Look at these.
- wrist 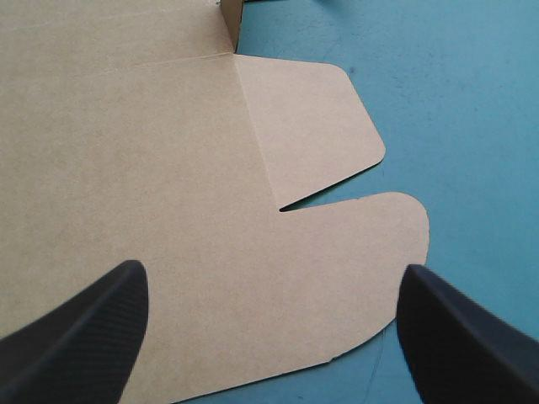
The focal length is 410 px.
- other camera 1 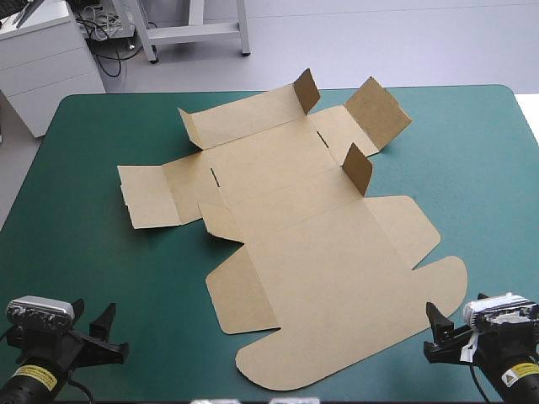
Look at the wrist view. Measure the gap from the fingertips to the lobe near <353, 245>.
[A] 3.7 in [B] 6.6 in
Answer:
B
